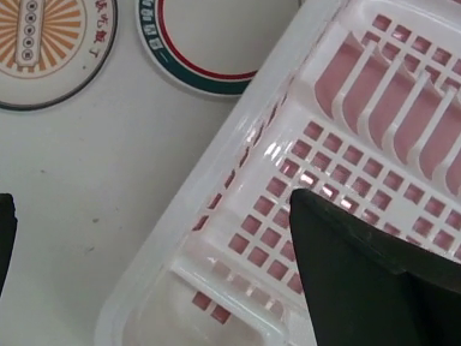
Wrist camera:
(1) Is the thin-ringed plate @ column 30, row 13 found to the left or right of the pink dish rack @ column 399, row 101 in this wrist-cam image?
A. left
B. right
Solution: A.
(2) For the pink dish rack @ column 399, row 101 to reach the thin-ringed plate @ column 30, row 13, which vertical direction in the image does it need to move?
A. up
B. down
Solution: A.
